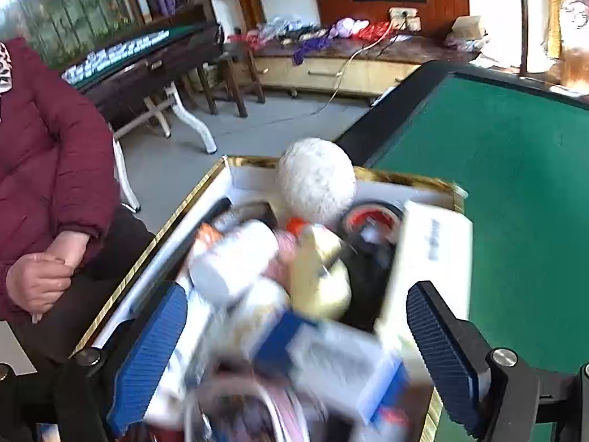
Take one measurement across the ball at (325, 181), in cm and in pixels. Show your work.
Actual size ≈ 5.9 cm
Endpoints: (276, 181), (356, 181)
Size in the image = 356 - 276 = 80 px
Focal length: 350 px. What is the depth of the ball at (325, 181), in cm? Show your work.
Distance from the camera = focal length × actual size / size in the image = 350 × 5.9 / 80 = 25.8 cm
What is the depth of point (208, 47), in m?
1.452
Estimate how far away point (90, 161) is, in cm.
48.4
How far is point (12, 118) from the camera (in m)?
0.422
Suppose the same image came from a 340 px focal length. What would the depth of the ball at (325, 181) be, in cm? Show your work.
Distance from the camera = focal length × actual size / size in the image = 340 × 5.9 / 80 = 25.1 cm
